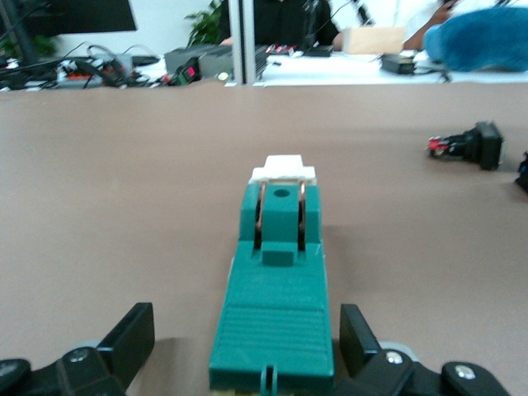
what's the in-plane offset to the switch @ (277,272) from the tool tip's line
Round it.
right 2 cm, then up 3 cm

